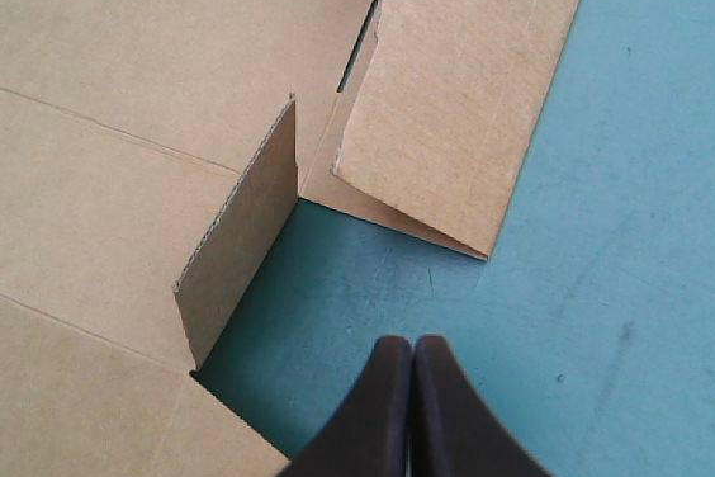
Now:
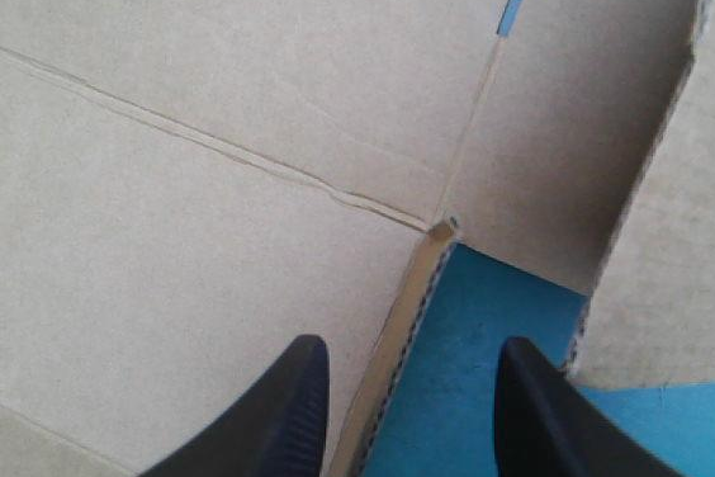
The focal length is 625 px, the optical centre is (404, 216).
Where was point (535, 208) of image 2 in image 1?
hidden
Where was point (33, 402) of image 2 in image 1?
[21, 293]
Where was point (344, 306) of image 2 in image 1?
hidden
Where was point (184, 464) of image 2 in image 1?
on the gripper
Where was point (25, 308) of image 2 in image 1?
[33, 232]
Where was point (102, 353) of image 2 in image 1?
[80, 260]
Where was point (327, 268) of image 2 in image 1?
hidden
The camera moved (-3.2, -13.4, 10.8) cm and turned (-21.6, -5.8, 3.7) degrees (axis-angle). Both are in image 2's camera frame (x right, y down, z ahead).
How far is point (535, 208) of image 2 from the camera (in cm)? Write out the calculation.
Match in image 1: hidden, so can't triangulate
Estimated depth ≈ 18.1 cm
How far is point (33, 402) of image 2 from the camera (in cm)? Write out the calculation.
Match in image 1: (21, 293)
Lens distortion: small
Without the rotation = (21, 293) rotated by (21.6, 5.8, -3.7) degrees = (96, 78)
Shift in y = 78 - 402 = -324 px
Pixels from centre = 78 - 216 = -138 px
Depth = (focal length · move down - pixels from centre · move ahead) / shift = (625 · (-13.4) - (-138) · 10.8) / (-324) = (-8375 - (-1490.4)) / (-324) = -6884.6 / (-324) = 21.2 cm
